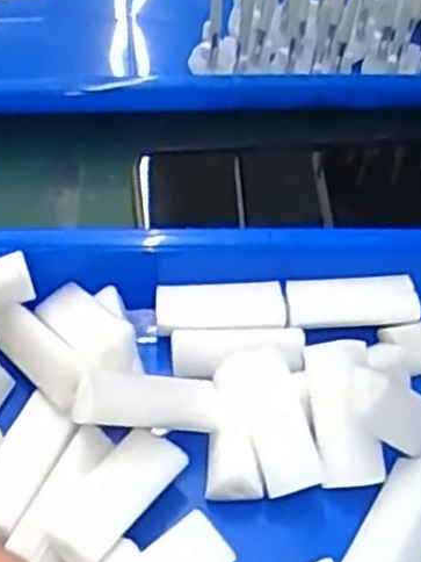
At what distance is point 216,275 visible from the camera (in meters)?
0.30

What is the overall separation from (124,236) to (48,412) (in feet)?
0.23

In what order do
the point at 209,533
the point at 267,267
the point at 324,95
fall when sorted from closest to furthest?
the point at 209,533, the point at 267,267, the point at 324,95

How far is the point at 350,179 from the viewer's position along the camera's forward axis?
1.502ft

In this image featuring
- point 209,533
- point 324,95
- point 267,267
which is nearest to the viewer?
point 209,533

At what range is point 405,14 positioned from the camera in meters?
0.38

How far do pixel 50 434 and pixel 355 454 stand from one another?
0.10 m

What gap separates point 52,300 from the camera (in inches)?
11.16

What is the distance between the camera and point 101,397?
0.807ft

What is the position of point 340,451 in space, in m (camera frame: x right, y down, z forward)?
(0.039, 0.052, 0.251)

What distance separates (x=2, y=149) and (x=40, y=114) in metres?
0.02

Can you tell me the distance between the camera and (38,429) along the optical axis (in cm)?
25.7

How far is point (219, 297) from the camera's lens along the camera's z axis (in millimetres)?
299

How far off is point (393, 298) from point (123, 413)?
10.7 cm

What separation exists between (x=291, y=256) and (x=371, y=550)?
0.11 meters

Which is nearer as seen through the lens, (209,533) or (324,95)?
(209,533)

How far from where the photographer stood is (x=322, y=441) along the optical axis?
253 mm

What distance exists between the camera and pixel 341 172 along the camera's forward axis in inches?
17.89

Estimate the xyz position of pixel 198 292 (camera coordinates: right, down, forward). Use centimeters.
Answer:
(-0.4, 0.4, 30.0)

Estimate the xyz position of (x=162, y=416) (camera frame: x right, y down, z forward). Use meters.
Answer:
(-0.015, 0.043, 0.260)

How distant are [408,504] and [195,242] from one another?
0.373ft

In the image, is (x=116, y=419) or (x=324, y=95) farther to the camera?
(x=324, y=95)
